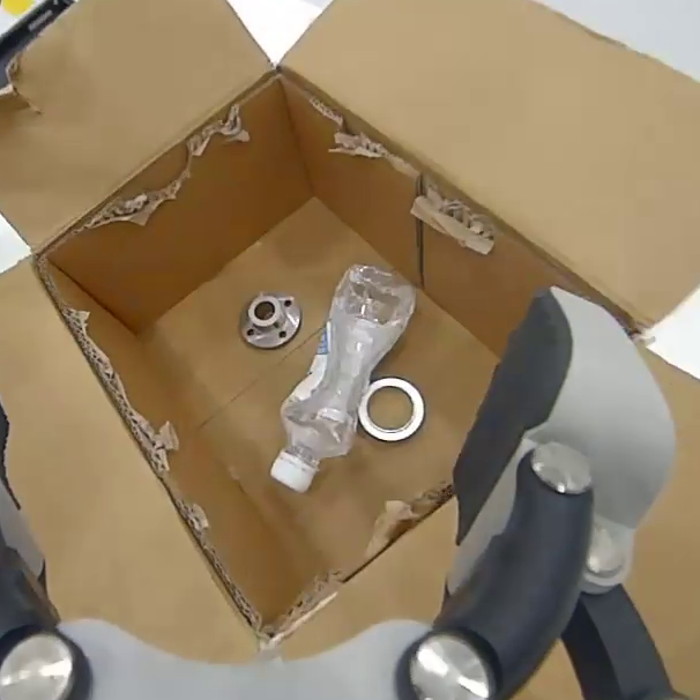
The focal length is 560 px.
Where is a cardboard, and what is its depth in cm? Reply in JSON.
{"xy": [170, 177], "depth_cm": 43.7}
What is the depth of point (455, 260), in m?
0.386
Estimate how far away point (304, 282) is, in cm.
50.7
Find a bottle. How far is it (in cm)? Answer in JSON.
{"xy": [374, 299], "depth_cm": 44.3}
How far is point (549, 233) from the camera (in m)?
0.295
